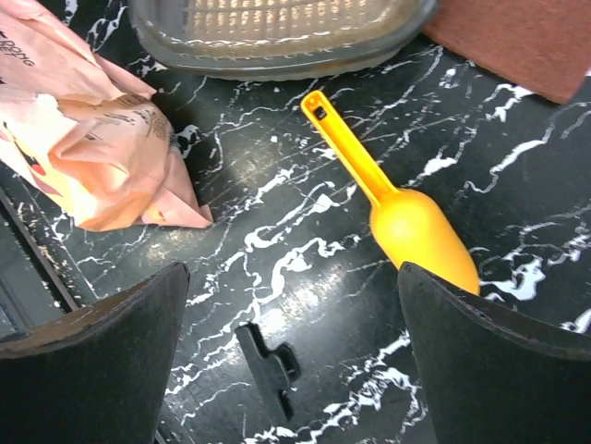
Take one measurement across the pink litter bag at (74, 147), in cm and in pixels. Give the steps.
Physical size: about 13.3 cm
Edge pixels: (39, 189), (135, 76)
Apparent size = sqrt((135 - 39)^2 + (189 - 76)^2) = 148 px
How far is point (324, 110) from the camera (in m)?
0.336
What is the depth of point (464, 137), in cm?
32.3
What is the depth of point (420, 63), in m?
0.331
